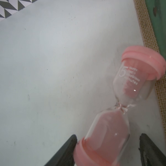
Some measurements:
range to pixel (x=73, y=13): 0.176 m.
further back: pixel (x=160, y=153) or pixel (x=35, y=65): Pixel (x=35, y=65).
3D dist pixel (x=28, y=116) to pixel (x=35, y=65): 0.081 m.
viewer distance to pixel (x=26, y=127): 0.157 m.
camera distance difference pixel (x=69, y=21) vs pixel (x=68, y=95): 0.038 m.
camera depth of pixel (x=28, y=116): 0.160 m.
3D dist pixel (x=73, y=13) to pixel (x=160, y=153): 0.214 m.
